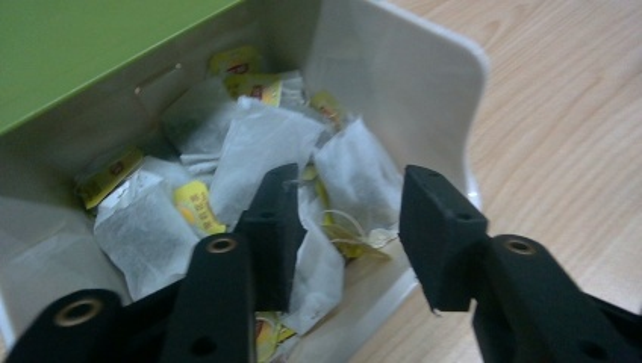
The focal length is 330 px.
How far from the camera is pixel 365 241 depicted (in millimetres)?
154

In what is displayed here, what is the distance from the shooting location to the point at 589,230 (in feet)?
0.614

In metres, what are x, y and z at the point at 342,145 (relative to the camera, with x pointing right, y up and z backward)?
(0.010, 0.016, -0.147)

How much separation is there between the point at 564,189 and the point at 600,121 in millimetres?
68

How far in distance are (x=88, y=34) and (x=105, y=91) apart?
54 mm

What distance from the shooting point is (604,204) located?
0.194 m

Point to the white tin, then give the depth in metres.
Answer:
(394, 52), 0.122 metres

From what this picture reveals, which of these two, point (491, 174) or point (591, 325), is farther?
point (491, 174)

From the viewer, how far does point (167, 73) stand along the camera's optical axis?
0.534ft

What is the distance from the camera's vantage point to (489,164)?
8.48 inches

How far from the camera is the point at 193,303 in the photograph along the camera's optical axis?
2.20 inches

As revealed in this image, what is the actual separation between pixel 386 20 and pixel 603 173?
7.33 inches

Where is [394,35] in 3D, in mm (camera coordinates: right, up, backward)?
(26, 53, -117)

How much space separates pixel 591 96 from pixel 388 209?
20.5cm

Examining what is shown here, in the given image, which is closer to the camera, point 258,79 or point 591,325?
point 591,325

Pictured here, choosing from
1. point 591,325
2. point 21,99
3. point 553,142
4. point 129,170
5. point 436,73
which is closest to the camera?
point 591,325

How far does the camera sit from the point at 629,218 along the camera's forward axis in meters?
0.189

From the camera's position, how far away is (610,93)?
239 mm
